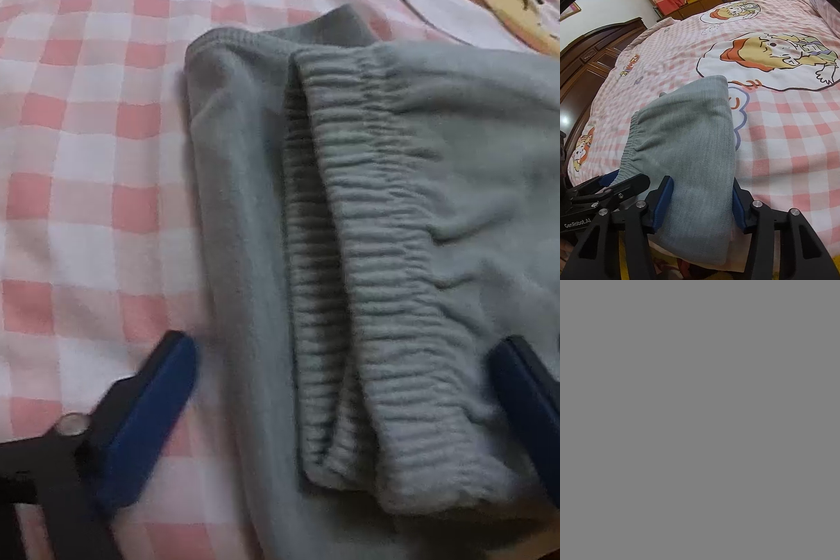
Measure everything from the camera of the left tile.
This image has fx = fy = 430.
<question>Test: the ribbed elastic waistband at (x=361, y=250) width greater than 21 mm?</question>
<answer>Yep.</answer>
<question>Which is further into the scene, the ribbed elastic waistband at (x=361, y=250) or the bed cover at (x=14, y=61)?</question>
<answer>bed cover</answer>
